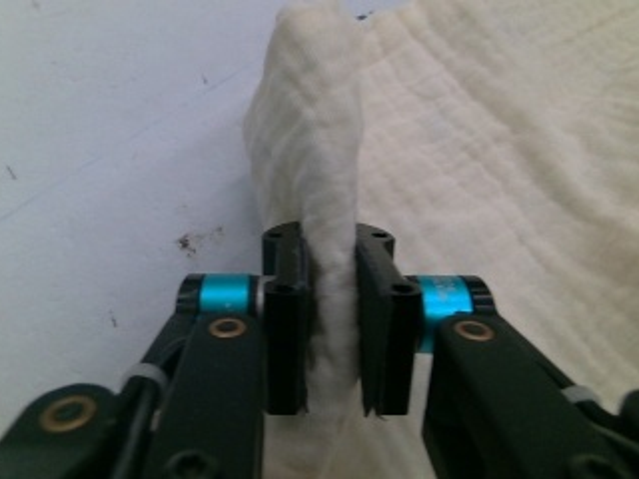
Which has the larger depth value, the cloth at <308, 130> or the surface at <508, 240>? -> The surface at <508, 240>.
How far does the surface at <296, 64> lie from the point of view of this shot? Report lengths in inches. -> Approx. 3.4 inches.
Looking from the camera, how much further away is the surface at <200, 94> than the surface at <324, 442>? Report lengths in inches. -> Approx. 2.3 inches.
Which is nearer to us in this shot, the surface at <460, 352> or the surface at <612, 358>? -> The surface at <460, 352>.
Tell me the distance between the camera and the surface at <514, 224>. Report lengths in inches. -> Approx. 5.2 inches.
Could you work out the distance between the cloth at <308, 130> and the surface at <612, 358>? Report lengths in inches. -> Approx. 3.9 inches.
